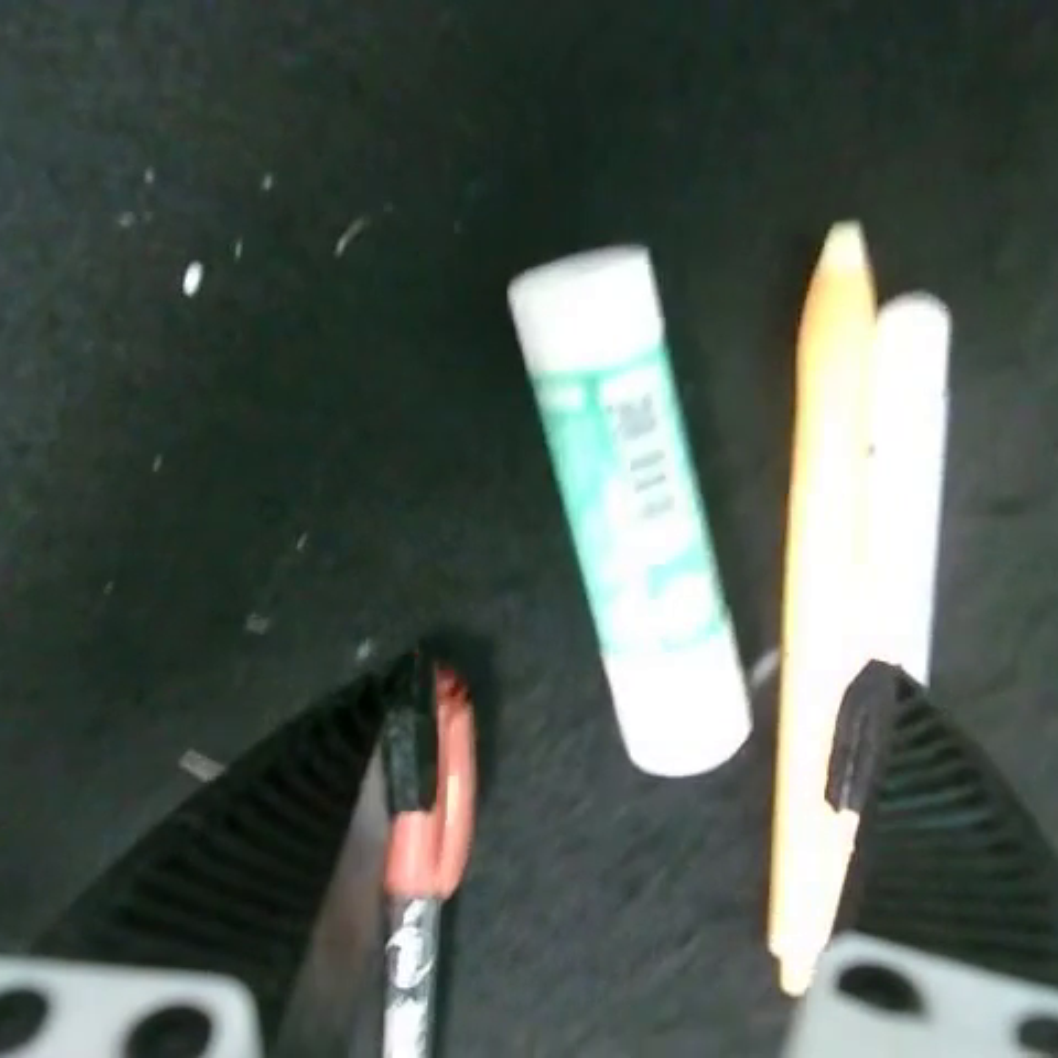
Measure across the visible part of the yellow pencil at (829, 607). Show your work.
True span ≈ 1.2 cm
Opposite edges: (785, 606), (856, 609)
Span in pixels = √((856 − 785)² + (609 − 606)²) = 71 px
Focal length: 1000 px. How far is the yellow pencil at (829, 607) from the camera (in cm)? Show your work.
Distance = focal length × true span / span in pixels = 1000 × 1.2 / 71 = 16.9 cm
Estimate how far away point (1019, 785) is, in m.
0.220
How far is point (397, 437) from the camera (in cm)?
16.9
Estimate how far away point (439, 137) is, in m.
0.155
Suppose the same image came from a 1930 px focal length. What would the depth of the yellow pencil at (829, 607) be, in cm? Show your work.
Distance = focal length × true span / span in pixels = 1930 × 1.2 / 71 = 32.6 cm
